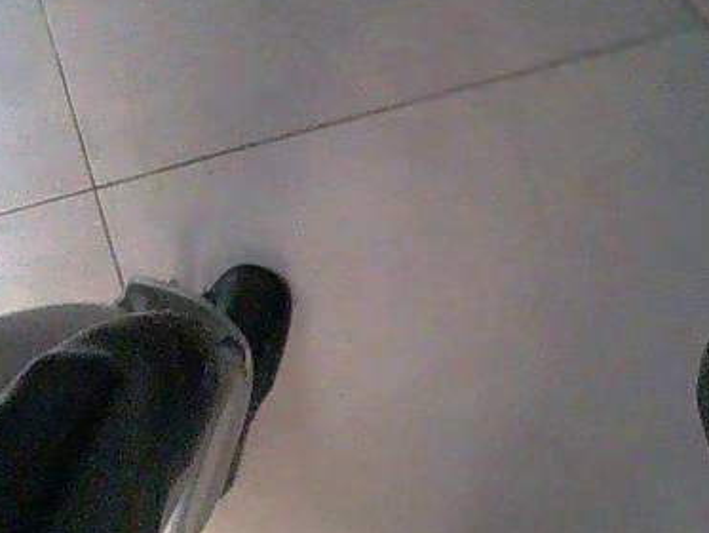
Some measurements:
**Question:** Estimate the camera's range to the tiled floor located at 402,183.
A. 0.432 m
B. 0.617 m
**Answer:** B. 0.617 m

**Question:** Going by depth from the camera, is the spot at pixel 143,372 the nearer one relative to the spot at pixel 523,130?
A. Yes
B. No
**Answer:** A. Yes

**Question:** What depth does the camera see the spot at pixel 325,242 at?
A. 0.365 m
B. 0.616 m
**Answer:** B. 0.616 m

**Question:** Along the camera's depth axis, how much farther is the spot at pixel 557,176 than the spot at pixel 134,400?
A. 0.545 m
B. 0.991 m
**Answer:** A. 0.545 m

**Question:** From the camera, how far is the spot at pixel 153,347?
A. 0.177 m
B. 0.087 m
**Answer:** B. 0.087 m

**Question:** What is the distance between the spot at pixel 143,372 and the spot at pixel 557,176, measured point to point?
A. 0.177 m
B. 0.580 m
C. 0.098 m
D. 0.321 m
**Answer:** B. 0.580 m

**Question:** depth from camera for the spot at pixel 42,158
A. 0.605 m
B. 0.389 m
**Answer:** A. 0.605 m

